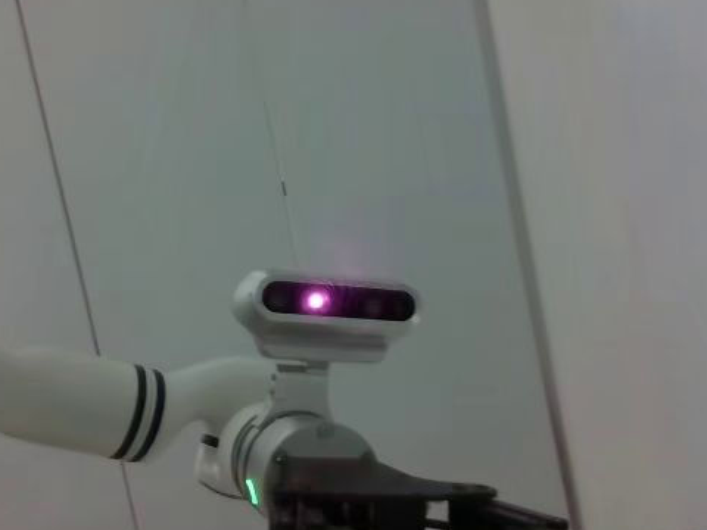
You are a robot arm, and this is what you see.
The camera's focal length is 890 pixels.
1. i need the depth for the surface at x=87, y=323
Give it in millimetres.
1434 mm
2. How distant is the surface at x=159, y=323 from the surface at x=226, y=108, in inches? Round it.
14 in
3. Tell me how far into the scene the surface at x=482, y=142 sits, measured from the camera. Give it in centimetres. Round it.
141 cm
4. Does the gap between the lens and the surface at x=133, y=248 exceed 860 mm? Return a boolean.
true
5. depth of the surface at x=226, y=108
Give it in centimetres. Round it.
141 cm
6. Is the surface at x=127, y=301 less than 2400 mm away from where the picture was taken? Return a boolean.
true
